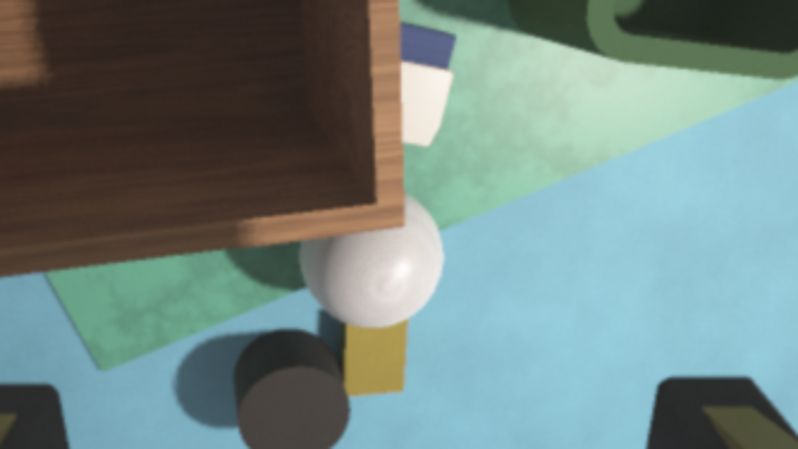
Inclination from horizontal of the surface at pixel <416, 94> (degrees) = 0 degrees
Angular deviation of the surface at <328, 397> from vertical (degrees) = 89 degrees
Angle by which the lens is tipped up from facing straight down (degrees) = 26 degrees
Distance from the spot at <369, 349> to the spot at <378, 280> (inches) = 2 inches
